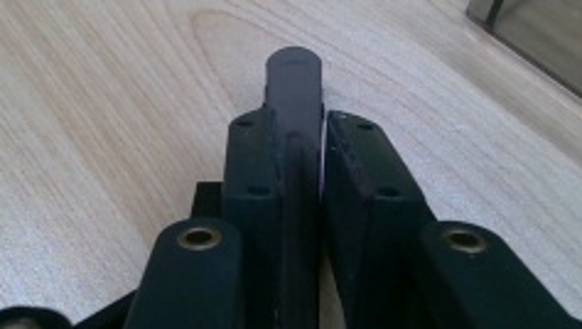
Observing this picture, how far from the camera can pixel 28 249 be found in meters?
0.109

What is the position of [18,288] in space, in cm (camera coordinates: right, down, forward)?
(-5.5, 2.5, 10.5)

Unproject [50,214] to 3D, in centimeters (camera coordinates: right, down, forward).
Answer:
(-5.2, 1.1, 11.3)

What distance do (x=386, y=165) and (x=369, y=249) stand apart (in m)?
0.013

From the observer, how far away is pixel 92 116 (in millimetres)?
124

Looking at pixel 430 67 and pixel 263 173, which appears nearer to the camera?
pixel 263 173

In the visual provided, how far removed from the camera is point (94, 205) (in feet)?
0.373

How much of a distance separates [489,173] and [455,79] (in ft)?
0.082

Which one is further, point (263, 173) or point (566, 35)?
point (566, 35)

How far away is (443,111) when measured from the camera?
0.125m

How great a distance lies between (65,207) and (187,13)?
0.060 m

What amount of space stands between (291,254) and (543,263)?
53mm

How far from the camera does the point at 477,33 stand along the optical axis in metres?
0.136

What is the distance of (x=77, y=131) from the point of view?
0.402 ft

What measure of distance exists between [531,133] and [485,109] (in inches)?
0.44

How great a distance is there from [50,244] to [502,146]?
10.0 cm

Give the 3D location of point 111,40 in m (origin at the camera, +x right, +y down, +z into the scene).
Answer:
(-0.047, -0.032, 0.135)

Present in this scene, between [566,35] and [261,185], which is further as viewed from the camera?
[566,35]

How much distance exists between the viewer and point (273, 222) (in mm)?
73

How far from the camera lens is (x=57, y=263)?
10.8 centimetres

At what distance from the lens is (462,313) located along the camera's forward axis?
0.193 ft
